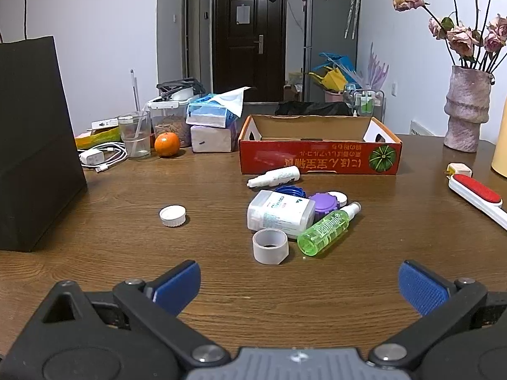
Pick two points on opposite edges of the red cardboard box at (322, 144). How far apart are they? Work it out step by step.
Real size ~ 32.8 cm
Edges: (239, 144), (401, 145)
Apparent size = sqrt((401 - 239)**2 + (145 - 144)**2) = 162 px
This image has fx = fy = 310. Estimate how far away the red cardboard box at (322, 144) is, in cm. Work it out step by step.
Depth = focal length * real size / apparent size = 310 * 32.8 / 162 = 62.8 cm
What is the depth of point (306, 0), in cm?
286.4
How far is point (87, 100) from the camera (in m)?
2.595
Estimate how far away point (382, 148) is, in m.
0.617
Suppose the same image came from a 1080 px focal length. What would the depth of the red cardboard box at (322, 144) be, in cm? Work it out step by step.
Depth = focal length * real size / apparent size = 1080 * 32.8 / 162 = 218.7 cm
